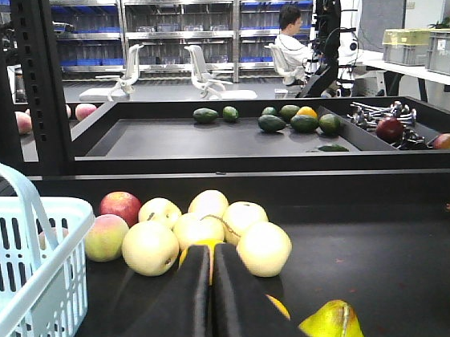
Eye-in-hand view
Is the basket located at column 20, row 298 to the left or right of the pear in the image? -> left
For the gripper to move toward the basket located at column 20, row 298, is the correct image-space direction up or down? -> down
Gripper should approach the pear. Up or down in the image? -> down
